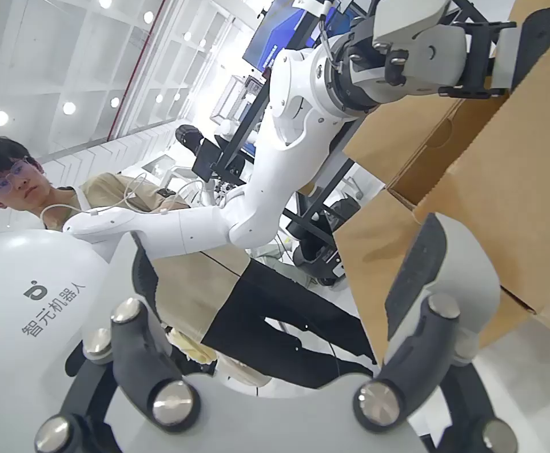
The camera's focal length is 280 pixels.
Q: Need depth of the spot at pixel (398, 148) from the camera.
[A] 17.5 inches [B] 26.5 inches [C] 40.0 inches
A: A
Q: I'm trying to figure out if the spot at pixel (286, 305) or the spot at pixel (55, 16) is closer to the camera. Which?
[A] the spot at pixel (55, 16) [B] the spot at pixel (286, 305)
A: B
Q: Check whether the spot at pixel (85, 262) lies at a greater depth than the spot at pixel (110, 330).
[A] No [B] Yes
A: B
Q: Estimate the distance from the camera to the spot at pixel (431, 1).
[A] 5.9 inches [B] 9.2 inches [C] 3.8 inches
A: C
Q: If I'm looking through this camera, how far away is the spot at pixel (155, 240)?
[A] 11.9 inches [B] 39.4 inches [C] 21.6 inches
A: C
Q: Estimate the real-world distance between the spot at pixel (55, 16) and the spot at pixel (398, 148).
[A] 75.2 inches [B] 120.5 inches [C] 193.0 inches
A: C
